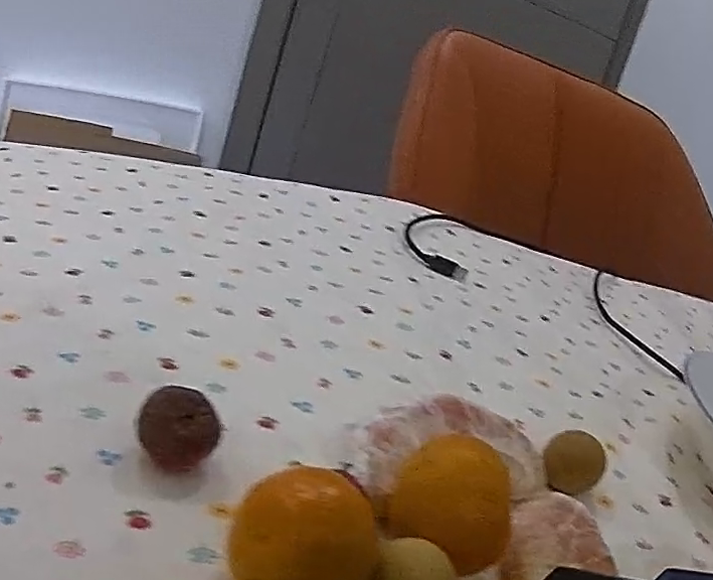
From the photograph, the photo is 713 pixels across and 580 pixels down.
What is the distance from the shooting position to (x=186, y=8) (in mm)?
1533

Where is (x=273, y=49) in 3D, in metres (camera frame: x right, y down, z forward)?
(-0.169, -0.537, 1.600)

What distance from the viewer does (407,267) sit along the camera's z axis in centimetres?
45.3

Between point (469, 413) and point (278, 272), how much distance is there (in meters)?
0.148

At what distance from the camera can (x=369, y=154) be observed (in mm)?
1745

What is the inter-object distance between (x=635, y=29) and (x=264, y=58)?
2.970 ft

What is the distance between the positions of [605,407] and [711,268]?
51.3 centimetres

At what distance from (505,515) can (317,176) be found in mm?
1567

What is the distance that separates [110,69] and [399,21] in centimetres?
64.5

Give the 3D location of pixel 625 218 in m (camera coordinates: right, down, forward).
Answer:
(0.293, -0.087, 0.783)

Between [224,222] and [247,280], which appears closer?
[247,280]

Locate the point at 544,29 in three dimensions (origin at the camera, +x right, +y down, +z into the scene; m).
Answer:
(0.457, -0.634, 1.689)

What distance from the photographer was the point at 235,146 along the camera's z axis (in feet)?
5.478

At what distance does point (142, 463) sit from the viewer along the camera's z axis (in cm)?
21.5

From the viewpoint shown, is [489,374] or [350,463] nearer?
[350,463]

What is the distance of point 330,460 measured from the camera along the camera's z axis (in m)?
0.249

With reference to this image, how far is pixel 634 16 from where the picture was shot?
66.75 inches

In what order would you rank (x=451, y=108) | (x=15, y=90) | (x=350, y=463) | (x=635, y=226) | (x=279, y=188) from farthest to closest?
1. (x=15, y=90)
2. (x=635, y=226)
3. (x=451, y=108)
4. (x=279, y=188)
5. (x=350, y=463)

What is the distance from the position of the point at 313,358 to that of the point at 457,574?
0.128 meters

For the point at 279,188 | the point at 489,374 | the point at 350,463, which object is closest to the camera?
the point at 350,463

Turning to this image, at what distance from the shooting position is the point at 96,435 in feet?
0.723

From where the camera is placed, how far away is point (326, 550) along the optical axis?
16.8 centimetres

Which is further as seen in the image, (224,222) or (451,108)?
(451,108)
